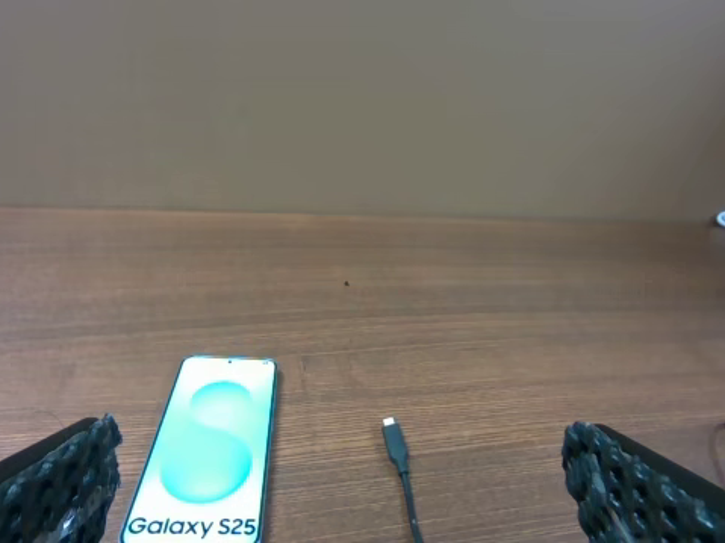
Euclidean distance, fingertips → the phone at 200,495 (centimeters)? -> 20.7
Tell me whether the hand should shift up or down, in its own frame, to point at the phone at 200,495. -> down
